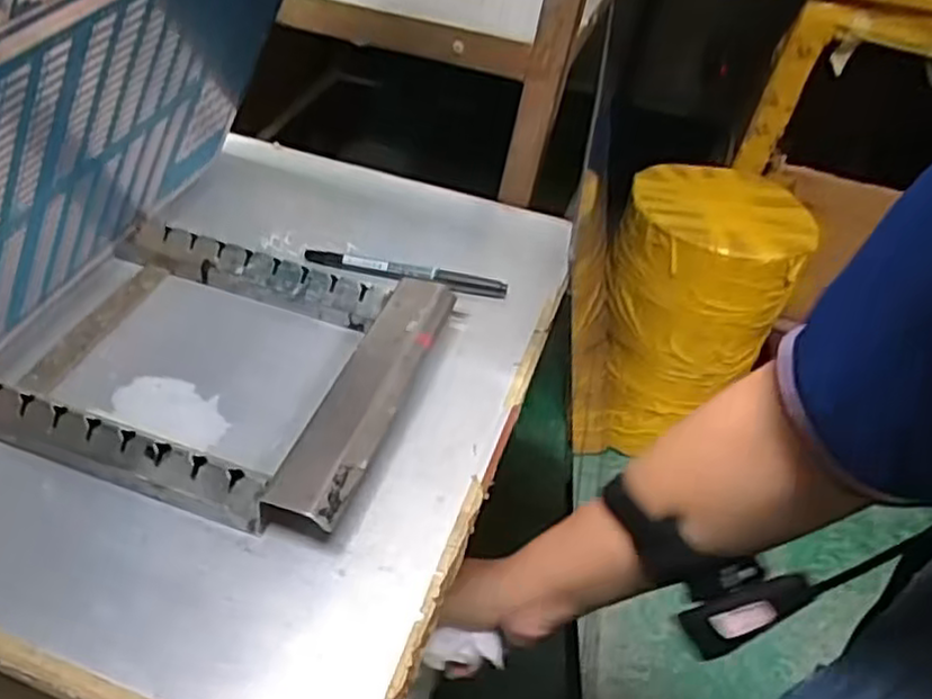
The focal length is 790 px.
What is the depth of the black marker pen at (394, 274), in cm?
53.3
